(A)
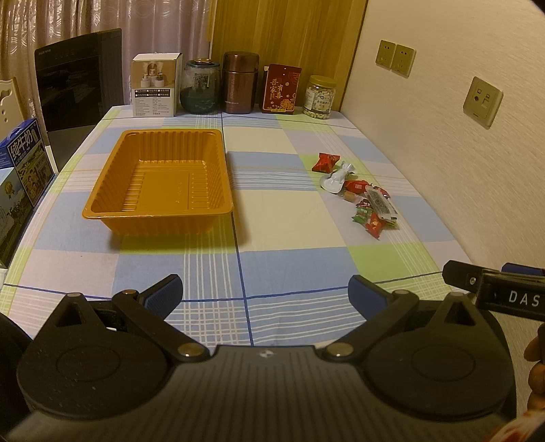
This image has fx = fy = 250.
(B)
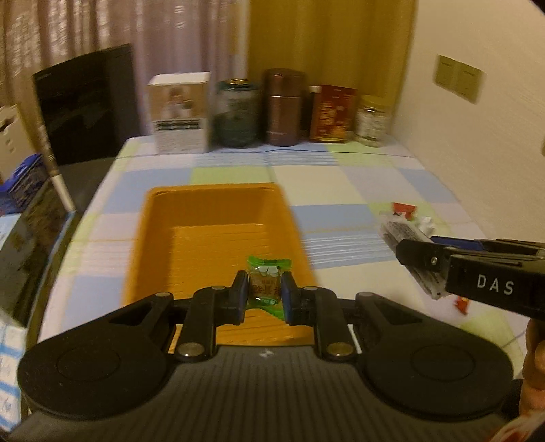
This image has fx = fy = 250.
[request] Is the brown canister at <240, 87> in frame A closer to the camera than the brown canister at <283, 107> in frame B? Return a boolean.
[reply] False
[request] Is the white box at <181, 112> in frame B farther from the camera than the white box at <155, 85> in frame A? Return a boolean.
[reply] False
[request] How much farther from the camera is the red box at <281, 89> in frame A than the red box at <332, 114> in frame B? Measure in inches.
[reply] 4.5 inches
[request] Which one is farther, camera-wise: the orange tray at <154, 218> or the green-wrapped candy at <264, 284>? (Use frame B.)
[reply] The orange tray
